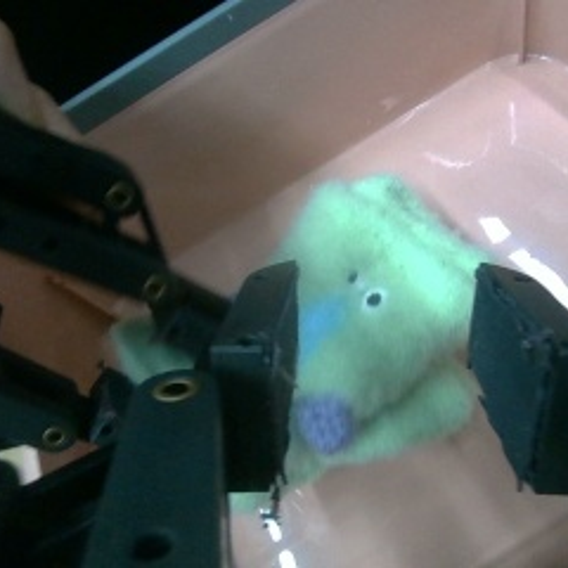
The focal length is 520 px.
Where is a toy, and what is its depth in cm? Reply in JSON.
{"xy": [391, 270], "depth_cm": 15.2}
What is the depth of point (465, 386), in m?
0.15
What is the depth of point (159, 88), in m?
0.18
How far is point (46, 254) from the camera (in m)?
0.10
